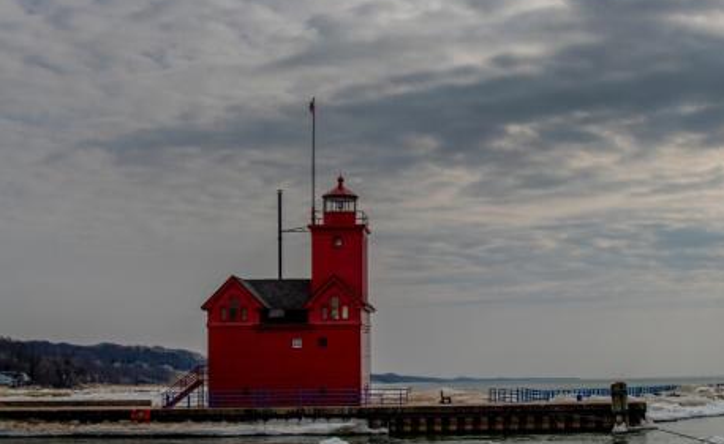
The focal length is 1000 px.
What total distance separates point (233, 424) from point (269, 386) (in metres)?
3.22

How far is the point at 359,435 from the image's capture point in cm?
4617

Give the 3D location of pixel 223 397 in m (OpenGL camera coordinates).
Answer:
(-6.73, -8.72, -50.15)

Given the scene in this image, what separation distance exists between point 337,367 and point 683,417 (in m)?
25.5

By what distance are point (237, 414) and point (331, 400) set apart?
15.1 feet

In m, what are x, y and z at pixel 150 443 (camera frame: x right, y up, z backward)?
(-9.39, -10.04, -46.10)

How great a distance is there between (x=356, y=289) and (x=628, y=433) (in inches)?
594

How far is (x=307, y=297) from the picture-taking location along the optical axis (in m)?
49.8

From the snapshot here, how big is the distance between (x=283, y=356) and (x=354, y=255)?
240 inches

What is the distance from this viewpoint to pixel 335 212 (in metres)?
50.9

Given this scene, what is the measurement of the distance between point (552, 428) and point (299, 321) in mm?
13751

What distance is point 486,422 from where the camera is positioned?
49.1 metres

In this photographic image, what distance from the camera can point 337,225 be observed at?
50606 millimetres

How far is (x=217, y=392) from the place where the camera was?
50.2 m

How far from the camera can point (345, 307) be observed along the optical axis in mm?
48772

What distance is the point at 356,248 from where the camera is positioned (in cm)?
5048

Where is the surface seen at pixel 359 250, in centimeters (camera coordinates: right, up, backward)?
(-6, -148, -5058)

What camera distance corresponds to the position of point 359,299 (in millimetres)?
49300
